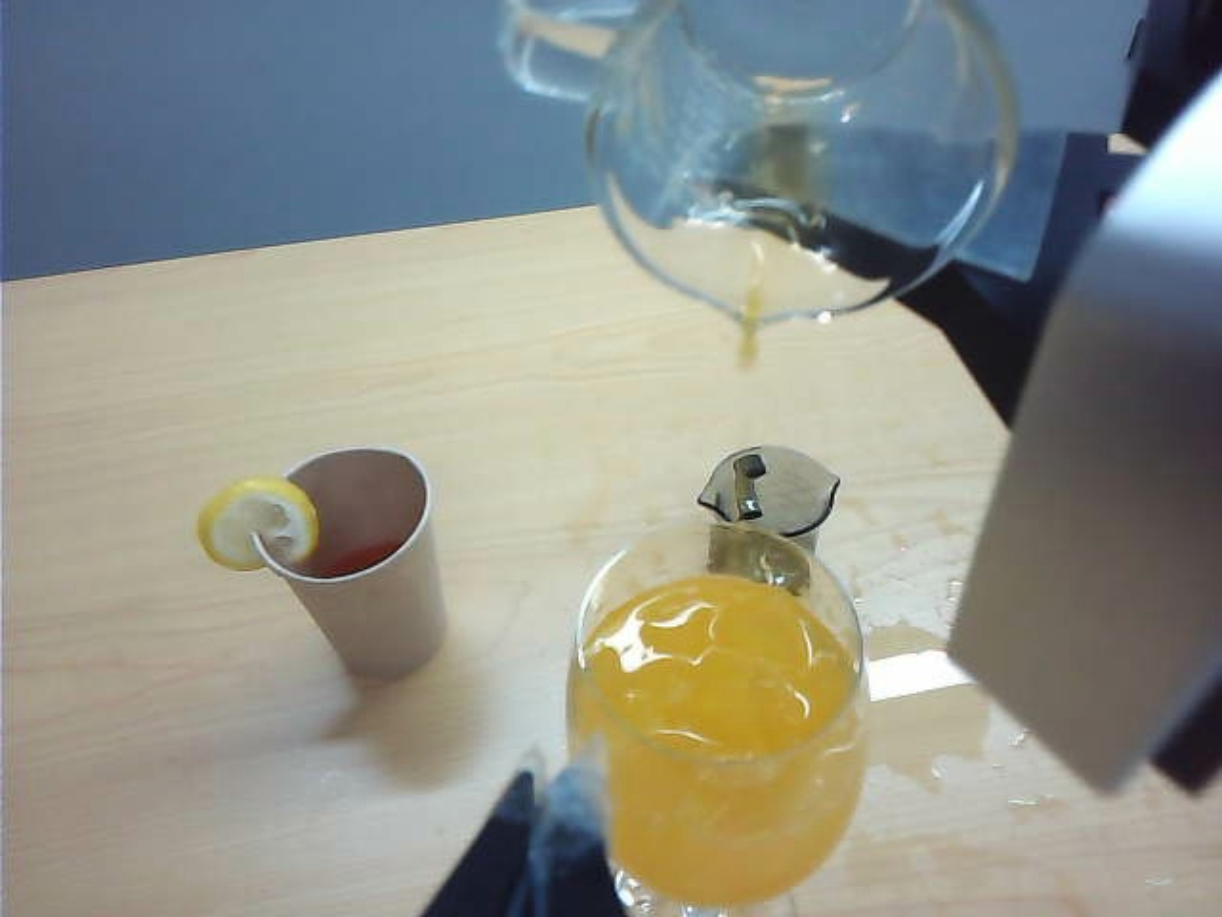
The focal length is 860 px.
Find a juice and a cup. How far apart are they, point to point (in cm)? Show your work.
Juice: at (749, 816), depth ≈ 20.6 cm
Cup: at (367, 583), depth ≈ 35.1 cm
Gap in the image plane ≈ 13.8 cm
Depth gap = 35.1 - 20.6 = 14.5 cm
Straight-line distance = √(gap in the image plane² + depth gap²) = √(13.8² + 14.5²) = 20.0 cm
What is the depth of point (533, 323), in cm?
61.5
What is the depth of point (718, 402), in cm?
54.9
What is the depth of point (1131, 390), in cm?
5.9
